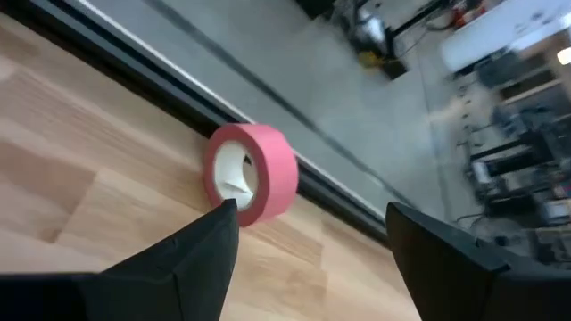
- Quick one: lateral offset from the jaws to the pink tape roll?
- 0.060 meters to the left.
- Camera distance of the pink tape roll?
- Around 0.221 meters.
